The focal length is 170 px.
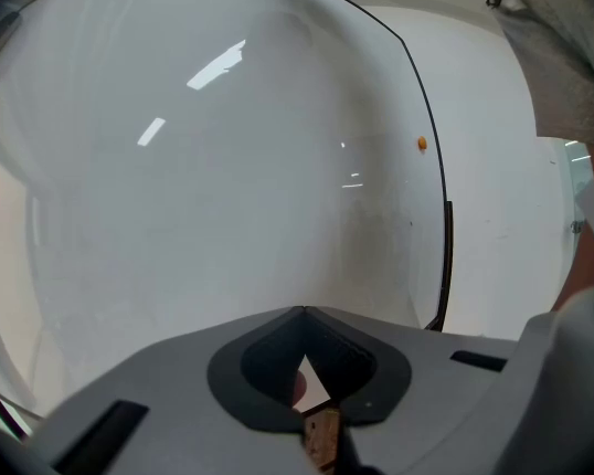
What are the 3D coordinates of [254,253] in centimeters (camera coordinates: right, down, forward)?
(-4.0, 1.5, 15.4)

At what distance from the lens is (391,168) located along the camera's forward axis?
0.227 meters

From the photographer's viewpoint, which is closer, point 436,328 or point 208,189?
point 208,189

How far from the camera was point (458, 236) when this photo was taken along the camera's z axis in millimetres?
461

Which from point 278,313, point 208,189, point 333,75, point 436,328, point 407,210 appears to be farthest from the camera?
point 436,328

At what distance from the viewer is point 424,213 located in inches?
11.01

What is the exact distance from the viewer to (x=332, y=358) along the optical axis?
7.9cm

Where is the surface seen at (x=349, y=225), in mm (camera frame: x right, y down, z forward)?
(64, -14, 198)

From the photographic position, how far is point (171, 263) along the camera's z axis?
0.408ft

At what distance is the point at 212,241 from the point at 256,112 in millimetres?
133

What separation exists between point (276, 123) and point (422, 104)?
431 mm

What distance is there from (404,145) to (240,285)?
1.118 feet

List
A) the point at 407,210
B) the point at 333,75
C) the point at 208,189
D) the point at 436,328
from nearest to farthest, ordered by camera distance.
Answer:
the point at 208,189, the point at 333,75, the point at 407,210, the point at 436,328

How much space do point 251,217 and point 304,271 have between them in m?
0.078

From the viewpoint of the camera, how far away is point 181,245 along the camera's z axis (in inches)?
5.00

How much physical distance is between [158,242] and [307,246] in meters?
0.139

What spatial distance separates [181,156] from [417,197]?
36.1 centimetres

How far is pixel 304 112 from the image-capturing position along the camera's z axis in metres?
0.160

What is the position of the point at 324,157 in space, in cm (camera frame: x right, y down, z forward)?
(3.0, -9.2, 17.6)

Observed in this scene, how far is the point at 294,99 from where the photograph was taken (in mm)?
154

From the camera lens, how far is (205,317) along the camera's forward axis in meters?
0.139

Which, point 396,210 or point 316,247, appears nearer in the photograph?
point 316,247

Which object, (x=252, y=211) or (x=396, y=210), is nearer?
(x=252, y=211)
